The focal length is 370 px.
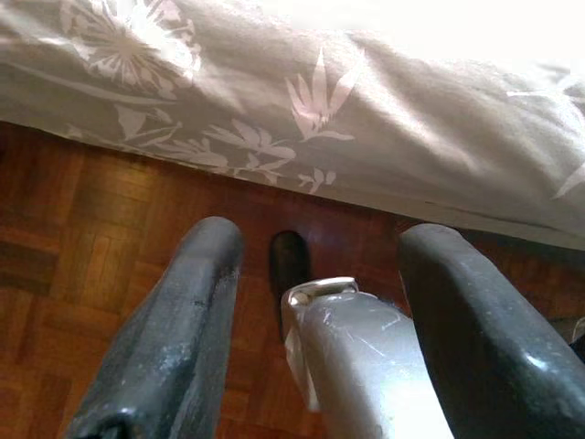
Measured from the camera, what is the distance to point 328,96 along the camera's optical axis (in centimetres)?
24.4

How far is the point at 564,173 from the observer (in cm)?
25.1

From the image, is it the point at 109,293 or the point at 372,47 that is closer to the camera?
the point at 372,47

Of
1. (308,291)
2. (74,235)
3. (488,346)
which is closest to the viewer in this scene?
(488,346)

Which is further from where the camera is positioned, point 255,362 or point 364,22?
point 255,362

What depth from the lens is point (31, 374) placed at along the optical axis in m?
0.657

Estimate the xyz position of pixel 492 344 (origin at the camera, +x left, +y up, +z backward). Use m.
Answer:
(-0.033, -0.021, -0.060)

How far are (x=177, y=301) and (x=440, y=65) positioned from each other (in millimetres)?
227

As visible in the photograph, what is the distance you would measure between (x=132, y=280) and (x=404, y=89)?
591 mm

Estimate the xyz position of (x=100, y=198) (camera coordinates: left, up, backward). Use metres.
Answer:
(0.343, 0.036, -0.651)

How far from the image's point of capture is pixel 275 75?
9.48 inches

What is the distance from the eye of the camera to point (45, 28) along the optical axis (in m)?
0.239

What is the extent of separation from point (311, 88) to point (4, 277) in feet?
2.264

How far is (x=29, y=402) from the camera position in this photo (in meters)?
0.660

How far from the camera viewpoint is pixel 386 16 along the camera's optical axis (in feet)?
0.735

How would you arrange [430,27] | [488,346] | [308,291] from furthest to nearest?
[308,291] → [430,27] → [488,346]

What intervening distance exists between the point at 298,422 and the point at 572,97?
0.677m

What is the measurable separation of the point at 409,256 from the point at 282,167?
0.272 metres

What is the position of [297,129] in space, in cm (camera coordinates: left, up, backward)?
(-0.3, 6.5, -26.6)

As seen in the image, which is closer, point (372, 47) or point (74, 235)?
point (372, 47)

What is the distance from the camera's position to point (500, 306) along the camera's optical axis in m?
0.062

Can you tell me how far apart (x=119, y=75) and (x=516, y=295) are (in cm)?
27.6

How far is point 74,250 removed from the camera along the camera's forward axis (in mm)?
653
